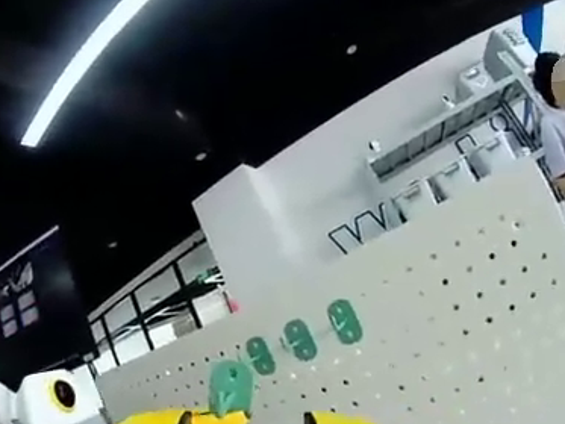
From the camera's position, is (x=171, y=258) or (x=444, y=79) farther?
(x=171, y=258)

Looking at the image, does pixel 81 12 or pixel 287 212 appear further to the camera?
pixel 287 212

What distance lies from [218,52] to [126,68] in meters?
0.659

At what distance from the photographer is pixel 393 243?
286 mm

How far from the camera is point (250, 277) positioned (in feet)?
9.546

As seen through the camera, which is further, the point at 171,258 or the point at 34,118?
the point at 171,258

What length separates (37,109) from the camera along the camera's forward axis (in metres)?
1.313

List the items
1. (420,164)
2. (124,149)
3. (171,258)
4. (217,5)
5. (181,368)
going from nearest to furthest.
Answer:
(181,368) < (217,5) < (124,149) < (420,164) < (171,258)

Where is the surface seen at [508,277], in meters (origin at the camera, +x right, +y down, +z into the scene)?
(0.209, 0.049, 0.237)

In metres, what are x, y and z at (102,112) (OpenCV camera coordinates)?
(-1.273, -0.778, 2.008)

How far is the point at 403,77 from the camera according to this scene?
2.740 meters

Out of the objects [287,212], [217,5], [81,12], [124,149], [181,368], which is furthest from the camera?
[287,212]

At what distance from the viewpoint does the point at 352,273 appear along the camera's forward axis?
0.298m

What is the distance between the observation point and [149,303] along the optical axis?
14.138ft

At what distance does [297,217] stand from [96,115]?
198.2 cm

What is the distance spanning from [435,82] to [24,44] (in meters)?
3.159

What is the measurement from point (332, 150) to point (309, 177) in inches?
13.45

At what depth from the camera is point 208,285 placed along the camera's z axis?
12.918 ft

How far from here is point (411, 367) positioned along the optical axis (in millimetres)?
262

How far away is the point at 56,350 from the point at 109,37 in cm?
141.7

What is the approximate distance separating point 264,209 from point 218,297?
155.8 centimetres

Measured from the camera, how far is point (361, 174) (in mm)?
2838

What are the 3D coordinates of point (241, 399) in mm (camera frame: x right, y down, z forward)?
(-21, 103, 155)
